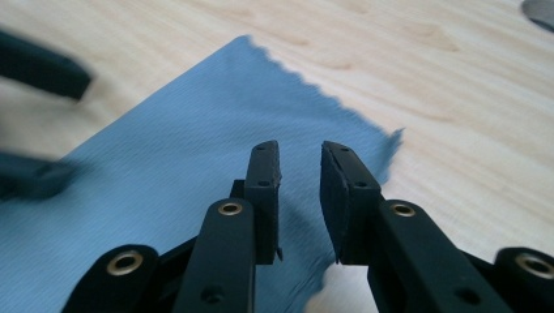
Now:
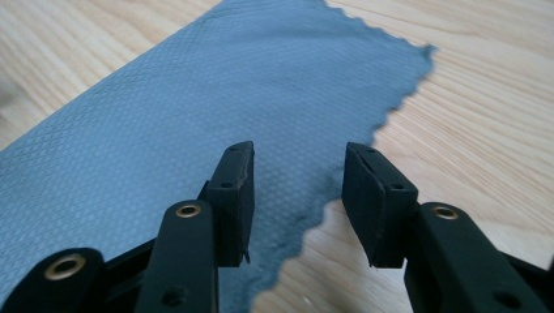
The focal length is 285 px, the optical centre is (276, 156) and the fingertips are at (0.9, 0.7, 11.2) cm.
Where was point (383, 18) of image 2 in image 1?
[360, 96]
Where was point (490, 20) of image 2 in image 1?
[465, 104]
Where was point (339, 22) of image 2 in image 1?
[313, 102]
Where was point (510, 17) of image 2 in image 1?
[484, 102]
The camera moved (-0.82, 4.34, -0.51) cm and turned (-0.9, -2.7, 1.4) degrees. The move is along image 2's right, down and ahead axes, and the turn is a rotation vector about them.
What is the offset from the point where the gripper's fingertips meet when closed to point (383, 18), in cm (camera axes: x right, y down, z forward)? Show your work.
Same point in image 1: (360, 96)
Lens distortion: small
Corrected for the turn = (360, 96) rotated by (0.9, 2.7, -1.4) degrees = (374, 88)
Disparity in y = 88 − 18 = 70 px
Pixels from centre = 88 − 156 = -68 px
Depth = (focal length × move down − pixels from centre × move ahead) / disparity = (285 × 4.34 − (-68) × (-0.51)) / 70 = (1236.9 − 34.68) / 70 = 1202.22 / 70 = 17.2 cm
Right of the camera = (x − centre x) × depth / focal length = (383 − 276) × 17.2 / 285 = 6.5 cm
Down from the camera = (y − centre y) × depth / focal length = (18 − 156) × 17.2 / 285 = -8.3 cm
From the fingertips = (right, down, depth) − fingertips = (6.5, -8.3, 17.2) − (0.9, 0.7, 11.2) = (5.6, -9.0, 6.0) cm
Would closing now pinch that exact spot? no
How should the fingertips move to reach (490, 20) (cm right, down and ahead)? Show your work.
Same point in image 1: (465, 104)
Lens distortion: small
Corrected for the turn = (465, 104) rotated by (0.9, 2.7, -1.4) degrees = (484, 93)
Disparity in y = 93 − 20 = 73 px
Pixels from centre = 93 − 156 = -63 px
Depth = (focal length × move down − pixels from centre × move ahead) / disparity = (285 × 4.34 − (-63) × (-0.51)) / 73 = (1236.9 − 32.13) / 73 = 1204.77 / 73 = 16.5 cm
Right of the camera ≈ 12.5 cm
Down from the camera ≈ -8.0 cm
From the fingertips = (right, down, depth) − fingertips = (12.5, -8.0, 16.5) − (0.9, 0.7, 11.2) = (11.6, -8.7, 5.3) cm
Would closing now pinch that exact spot? no
